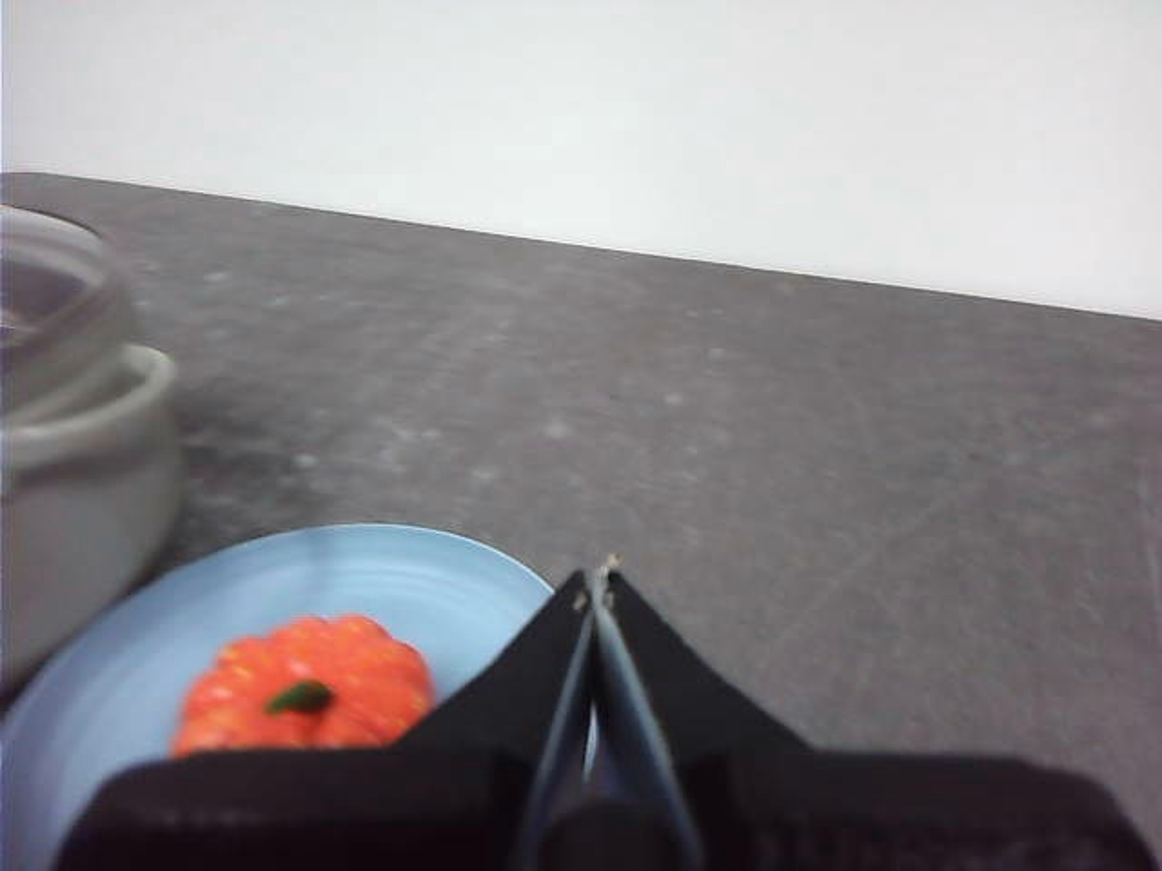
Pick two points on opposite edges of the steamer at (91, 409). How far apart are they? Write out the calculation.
Real span: about 16.7 cm
Edge pixels: (91, 231), (91, 617)
Span in the image = 617 - 231 = 386 px
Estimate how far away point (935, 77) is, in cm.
64.8
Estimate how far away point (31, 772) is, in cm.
27.4
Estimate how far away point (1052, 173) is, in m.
0.659
